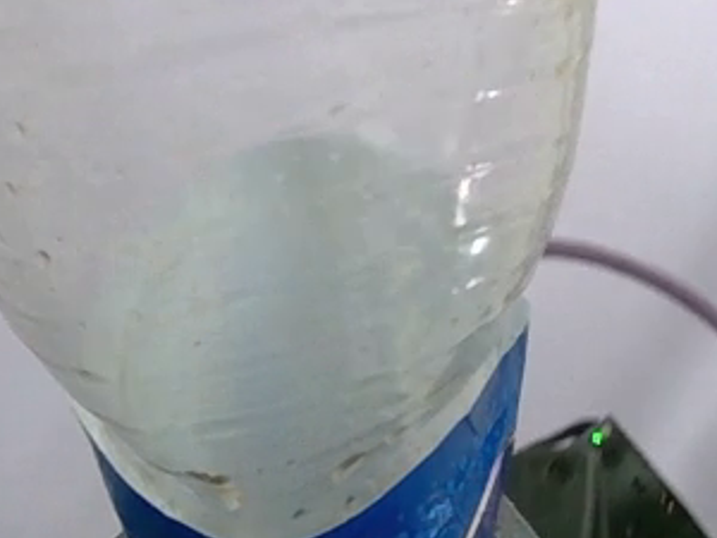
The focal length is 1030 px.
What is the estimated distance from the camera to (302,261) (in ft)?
0.268

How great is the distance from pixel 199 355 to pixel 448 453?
0.026 metres

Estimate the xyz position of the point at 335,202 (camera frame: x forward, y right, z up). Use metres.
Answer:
(0.081, -0.002, 0.005)

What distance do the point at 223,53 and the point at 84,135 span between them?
0.47 inches

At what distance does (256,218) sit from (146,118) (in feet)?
0.035

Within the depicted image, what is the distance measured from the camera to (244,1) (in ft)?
0.245

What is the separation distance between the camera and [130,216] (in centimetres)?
8.0

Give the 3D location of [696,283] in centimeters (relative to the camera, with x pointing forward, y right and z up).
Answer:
(72.6, 24.1, -1.1)

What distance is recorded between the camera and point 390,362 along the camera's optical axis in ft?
0.284

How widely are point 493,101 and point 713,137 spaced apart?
667mm

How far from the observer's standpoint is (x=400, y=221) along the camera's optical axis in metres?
0.084

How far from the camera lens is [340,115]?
79 mm

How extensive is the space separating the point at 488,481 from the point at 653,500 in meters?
0.286

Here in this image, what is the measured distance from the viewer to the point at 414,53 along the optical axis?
8.1 cm

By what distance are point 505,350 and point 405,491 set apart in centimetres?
1.6

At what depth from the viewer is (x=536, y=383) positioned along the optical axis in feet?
2.408

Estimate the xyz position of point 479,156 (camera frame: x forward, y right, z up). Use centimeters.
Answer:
(8.7, 1.0, 0.9)

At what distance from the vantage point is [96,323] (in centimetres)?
8.3
